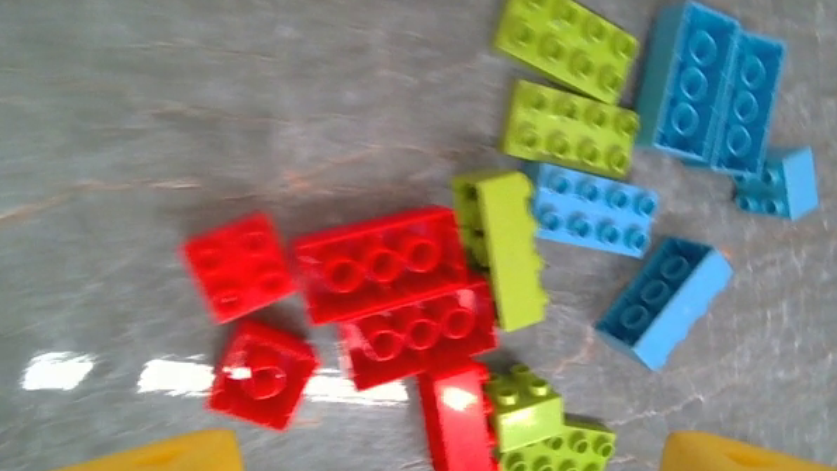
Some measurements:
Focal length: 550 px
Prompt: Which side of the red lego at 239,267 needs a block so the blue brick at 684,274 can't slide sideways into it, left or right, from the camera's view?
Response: right

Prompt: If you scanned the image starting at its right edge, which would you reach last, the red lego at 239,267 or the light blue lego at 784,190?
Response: the red lego

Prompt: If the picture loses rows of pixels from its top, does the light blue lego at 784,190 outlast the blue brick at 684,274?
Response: no

